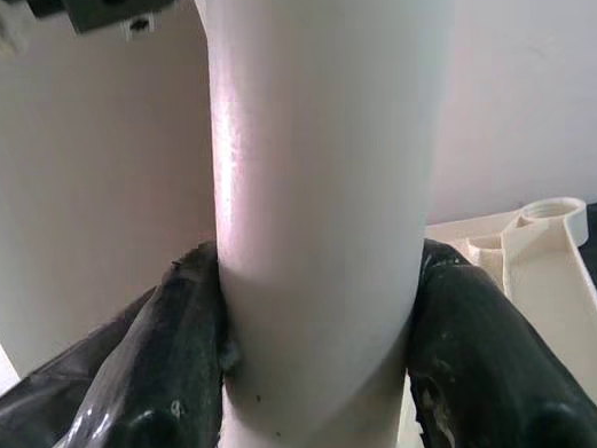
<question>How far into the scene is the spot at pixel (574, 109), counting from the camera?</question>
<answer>Around 46.7 cm.</answer>
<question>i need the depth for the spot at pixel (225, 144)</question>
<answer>Around 7.1 cm.</answer>
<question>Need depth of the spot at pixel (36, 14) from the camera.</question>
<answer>Around 10.1 cm.</answer>
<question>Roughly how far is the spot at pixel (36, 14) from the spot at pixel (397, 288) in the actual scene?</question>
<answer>Around 9.8 cm.</answer>
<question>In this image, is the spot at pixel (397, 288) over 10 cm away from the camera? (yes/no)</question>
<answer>No.</answer>
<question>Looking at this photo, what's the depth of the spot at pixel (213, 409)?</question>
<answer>Around 6.8 cm.</answer>
